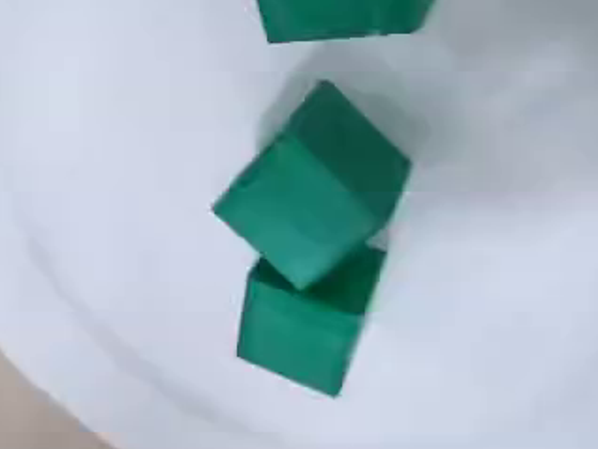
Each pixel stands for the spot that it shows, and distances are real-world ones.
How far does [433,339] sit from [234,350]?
45 mm

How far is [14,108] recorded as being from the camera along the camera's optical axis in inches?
5.40

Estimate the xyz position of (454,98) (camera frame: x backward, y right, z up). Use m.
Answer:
(-0.118, 0.024, 0.020)

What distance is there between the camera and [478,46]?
0.11m

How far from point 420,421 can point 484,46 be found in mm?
82

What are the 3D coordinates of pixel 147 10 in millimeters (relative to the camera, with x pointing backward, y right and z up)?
(-120, -27, 39)

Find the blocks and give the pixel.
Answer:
[305,331]

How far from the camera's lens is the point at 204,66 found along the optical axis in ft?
0.41

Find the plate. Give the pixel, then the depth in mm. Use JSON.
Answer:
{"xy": [68, 85], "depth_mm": 132}

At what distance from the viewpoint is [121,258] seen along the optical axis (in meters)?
0.15

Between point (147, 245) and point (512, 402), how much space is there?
8.3cm

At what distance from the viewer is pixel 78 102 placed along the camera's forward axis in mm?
133

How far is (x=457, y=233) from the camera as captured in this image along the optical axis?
128 millimetres

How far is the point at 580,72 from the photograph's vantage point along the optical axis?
4.35 inches

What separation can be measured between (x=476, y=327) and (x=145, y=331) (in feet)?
0.25

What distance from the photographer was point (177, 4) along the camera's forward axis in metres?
0.12
